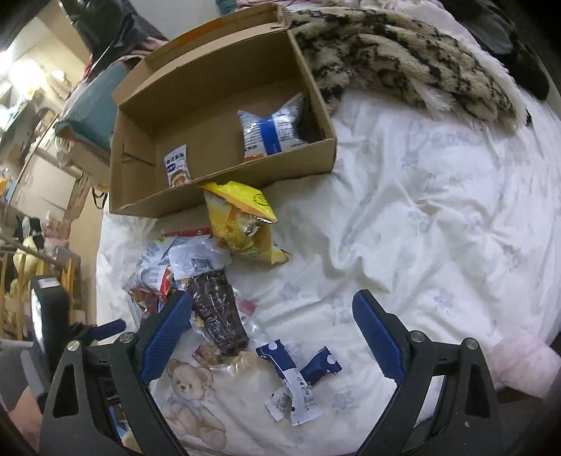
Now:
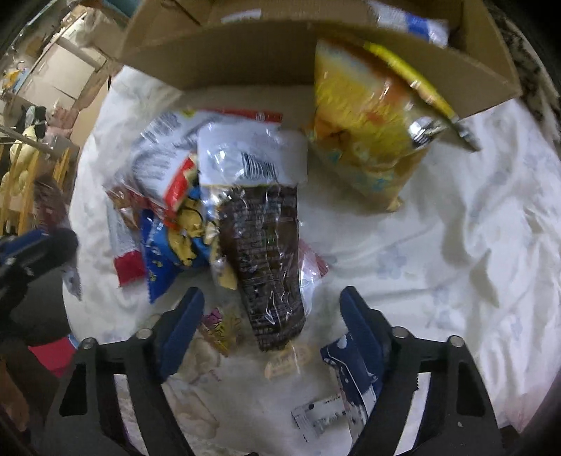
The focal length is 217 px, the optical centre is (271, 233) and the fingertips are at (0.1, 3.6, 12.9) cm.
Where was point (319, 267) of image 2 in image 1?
[248, 307]
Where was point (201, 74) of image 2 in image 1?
[162, 211]
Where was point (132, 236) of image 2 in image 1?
[147, 316]
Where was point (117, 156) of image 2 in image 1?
[126, 268]
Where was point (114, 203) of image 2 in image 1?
[132, 298]
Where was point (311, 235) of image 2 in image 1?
[241, 290]
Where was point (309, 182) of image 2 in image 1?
[234, 262]
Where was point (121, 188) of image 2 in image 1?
[136, 290]
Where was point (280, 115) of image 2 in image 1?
[209, 229]
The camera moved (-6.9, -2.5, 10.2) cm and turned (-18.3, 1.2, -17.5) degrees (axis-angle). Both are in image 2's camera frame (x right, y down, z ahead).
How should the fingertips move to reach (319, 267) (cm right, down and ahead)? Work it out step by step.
Match in image 1: (248, 307)
Lens distortion: small
With the camera's turn undone = (248, 307) rotated by (18.3, -1.2, 17.5) degrees = (235, 226)
Disparity in x = 235 − 319 = -84 px
Pixels from centre = 235 − 271 = -36 px
Depth = (focal length × move right − pixels from centre × move ahead) ÷ disparity = (217 × (-6.9) − (-36) × 10.2) ÷ (-84) = (-1497.3 − (-367.2)) ÷ (-84) = -1130.1 ÷ (-84) = 13.5 cm
Right of the camera = (x − centre x) × depth ÷ focal length = (319 − 271) × 13.5 ÷ 217 = 3.0 cm
Down from the camera = (y − centre y) × depth ÷ focal length = (267 − 233) × 13.5 ÷ 217 = 2.1 cm
Offset = (right, down, depth) − fingertips = (3.0, 2.1, 13.5) − (0.1, 3.6, 12.9) = (2.9, -1.5, 0.6) cm
Would closing now pinch that exact spot? maybe
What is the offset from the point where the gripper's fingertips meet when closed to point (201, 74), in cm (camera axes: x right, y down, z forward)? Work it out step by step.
Match in image 1: (162, 211)
Lens distortion: noticeable, but triangulation still works here
With the camera's turn undone = (162, 211) rotated by (18.3, -1.2, 17.5) degrees = (168, 98)
Disparity in x = 168 − 201 = -33 px
Pixels from centre = 168 − 271 = -103 px
Depth = (focal length × move right − pixels from centre × move ahead) ÷ disparity = (217 × (-6.9) − (-103) × 10.2) ÷ (-33) = (-1497.3 − (-1050.6)) ÷ (-33) = -446.7 ÷ (-33) = 13.5 cm
Right of the camera ≈ -5.8 cm
Down from the camera ≈ -13.0 cm
Offset = (right, down, depth) − fingertips = (-5.8, -13.0, 13.5) − (0.1, 3.6, 12.9) = (-5.9, -16.6, 0.6) cm
Would closing now pinch that exact spot? no
